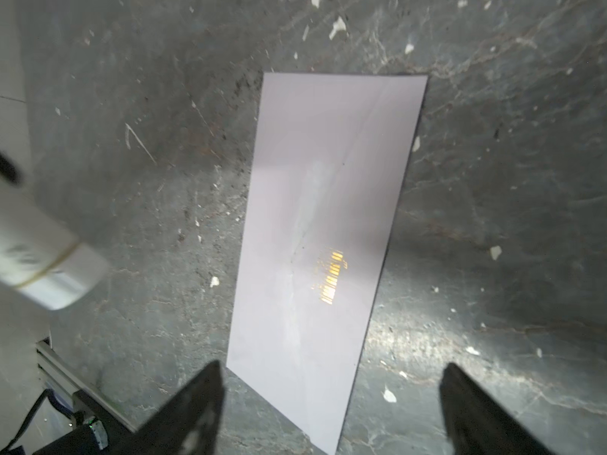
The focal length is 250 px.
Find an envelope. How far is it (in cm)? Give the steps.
Pixel: (335, 131)
Edge pixels: (273, 405), (346, 75)
Apparent span = sqrt((346 - 273)^2 + (405 - 75)^2) = 338 px
Actual span: about 22.1 cm
Depth = focal length * actual span / apparent span = 250 * 22.1 / 338 = 16.3 cm
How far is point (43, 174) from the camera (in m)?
0.416
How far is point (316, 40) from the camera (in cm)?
15.4
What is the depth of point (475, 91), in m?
0.117
